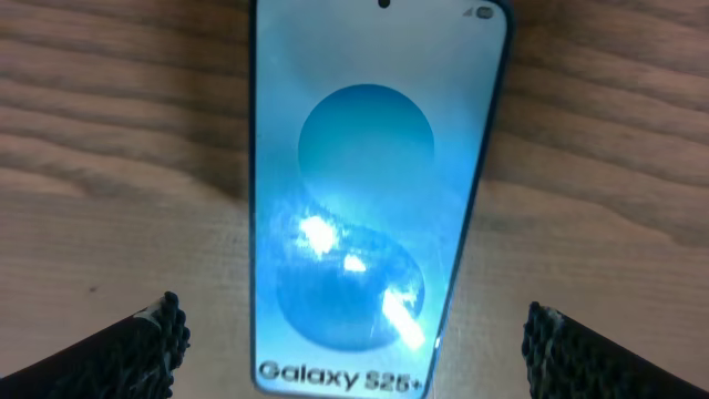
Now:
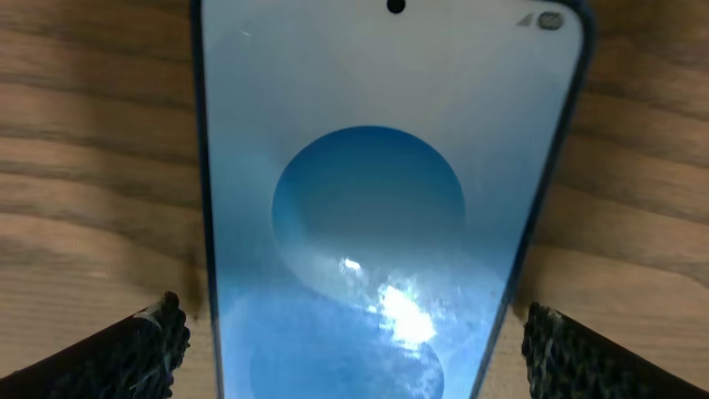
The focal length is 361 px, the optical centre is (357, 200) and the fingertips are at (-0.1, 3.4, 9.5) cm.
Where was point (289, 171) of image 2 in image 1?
[311, 118]
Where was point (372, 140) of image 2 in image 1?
[369, 94]
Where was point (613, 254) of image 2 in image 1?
[548, 188]
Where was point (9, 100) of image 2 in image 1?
[117, 70]
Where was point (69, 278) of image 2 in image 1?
[142, 208]
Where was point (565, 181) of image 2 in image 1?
[505, 129]
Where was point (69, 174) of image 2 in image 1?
[152, 125]
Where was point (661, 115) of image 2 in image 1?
[571, 81]
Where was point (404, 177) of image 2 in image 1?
[391, 123]
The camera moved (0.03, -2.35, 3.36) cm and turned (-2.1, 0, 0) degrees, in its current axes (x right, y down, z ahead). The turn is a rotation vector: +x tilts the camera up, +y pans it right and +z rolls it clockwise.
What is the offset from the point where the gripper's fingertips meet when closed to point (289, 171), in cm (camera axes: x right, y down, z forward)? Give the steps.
In image 1: (311, 118)
Lens distortion: small
Corrected for the turn = (311, 118) rotated by (2.1, 0, 0) degrees = (311, 104)
Shift in y = 104 - 171 = -67 px
Pixels from centre = 104 - 200 = -96 px
Depth = (focal length · move down - pixels from centre · move ahead) / shift = (361 · (-2.35) - (-96) · 3.36) / (-67) = (-848.35 - (-322.56)) / (-67) = -525.79 / (-67) = 7.8 cm
Right of the camera = (x - centre x) · depth / focal length = (289 - 357) · 7.8 / 361 = -1.5 cm
Down from the camera = (y - centre y) · depth / focal length = (171 - 200) · 7.8 / 361 = -0.6 cm
Offset = (right, down, depth) - fingertips = (-1.5, -0.6, 7.8) - (-0.1, 3.4, 9.5) = (-1.4, -4.0, -1.7) cm
Between the fingers? no
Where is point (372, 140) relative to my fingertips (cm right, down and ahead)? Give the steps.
In image 1: (369, 94)
Lens distortion: small
Corrected for the turn = (369, 94) rotated by (2.1, 0, 0) degrees = (369, 79)
Shift in y = 79 - 140 = -61 px
Pixels from centre = 79 - 200 = -121 px
Depth = (focal length · move down - pixels from centre · move ahead) / shift = (361 · (-2.35) - (-121) · 3.36) / (-61) = (-848.35 - (-406.56)) / (-61) = -441.79 / (-61) = 7.2 cm
Right of the camera = (x - centre x) · depth / focal length = (372 - 357) · 7.2 / 361 = 0.3 cm
Down from the camera = (y - centre y) · depth / focal length = (140 - 200) · 7.2 / 361 = -1.2 cm
Offset = (right, down, depth) - fingertips = (0.3, -1.2, 7.2) - (-0.1, 3.4, 9.5) = (0.4, -4.6, -2.3) cm
Between the fingers? no
